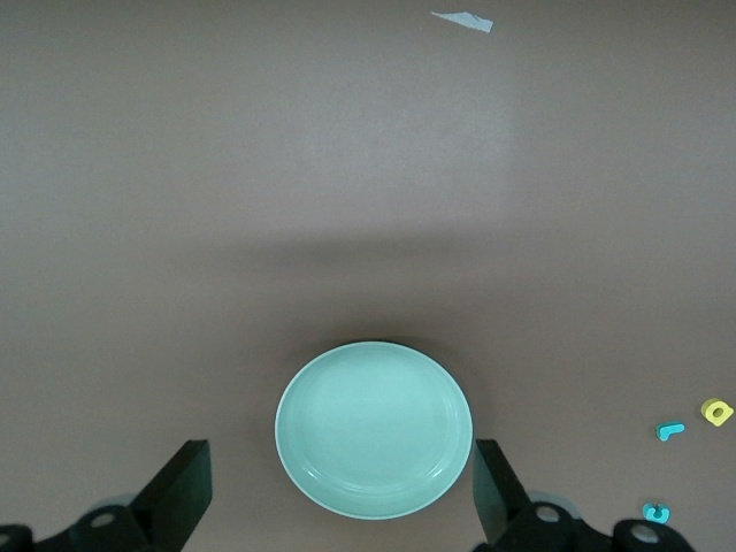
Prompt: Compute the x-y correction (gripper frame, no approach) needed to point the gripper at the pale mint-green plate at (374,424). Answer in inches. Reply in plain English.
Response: In gripper coordinates, pointing the fingers straight at the pale mint-green plate at (374,424) calls for a shift of 0.5in to the right and 4.5in down.

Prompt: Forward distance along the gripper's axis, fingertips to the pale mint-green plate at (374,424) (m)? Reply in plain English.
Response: For the fingertips to be even with the pale mint-green plate at (374,424), the arm must advance 0.294m.

